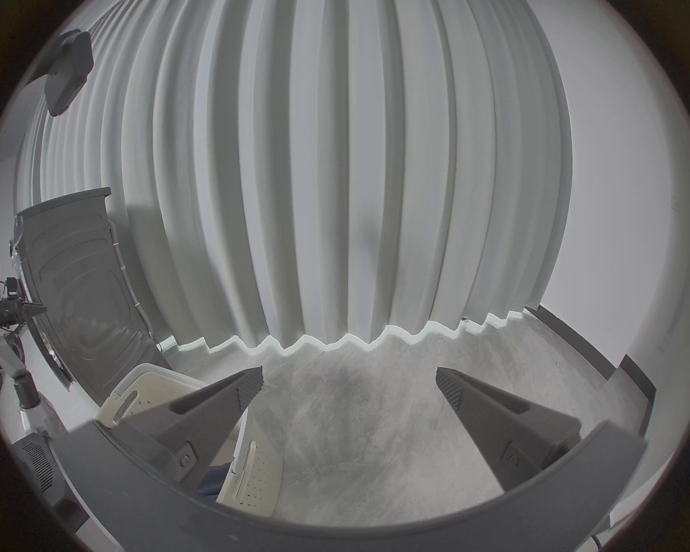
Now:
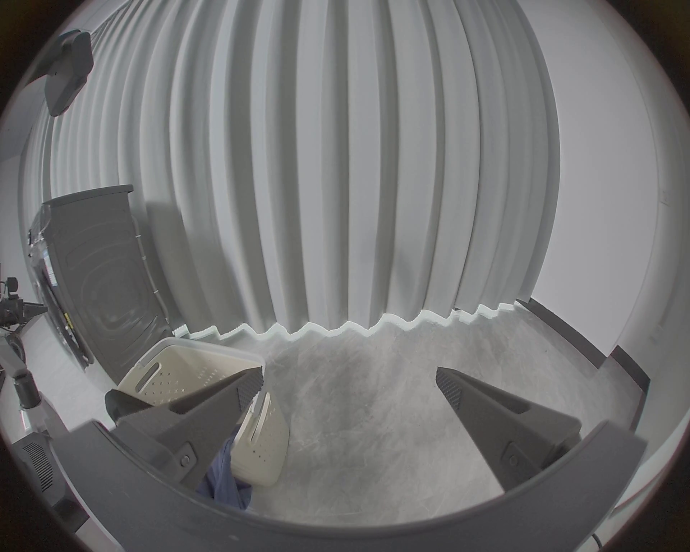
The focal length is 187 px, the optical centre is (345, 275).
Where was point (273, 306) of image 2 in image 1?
[265, 318]
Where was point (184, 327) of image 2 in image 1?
[172, 338]
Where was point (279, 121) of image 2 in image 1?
[268, 110]
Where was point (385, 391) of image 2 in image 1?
[389, 416]
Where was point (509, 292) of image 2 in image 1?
[519, 300]
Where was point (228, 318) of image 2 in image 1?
[217, 330]
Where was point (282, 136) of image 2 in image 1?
[272, 127]
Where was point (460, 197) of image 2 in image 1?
[473, 198]
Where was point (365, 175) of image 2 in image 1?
[368, 172]
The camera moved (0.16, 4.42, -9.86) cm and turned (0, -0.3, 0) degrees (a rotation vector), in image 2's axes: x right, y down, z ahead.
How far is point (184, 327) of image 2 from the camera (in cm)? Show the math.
In image 1: (172, 338)
Lens distortion: too large to triangulate
Depth by eye ≈ 87.6 cm
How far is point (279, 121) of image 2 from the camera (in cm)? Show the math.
In image 1: (268, 110)
Lens distortion: too large to triangulate
Depth by eye ≈ 56.2 cm
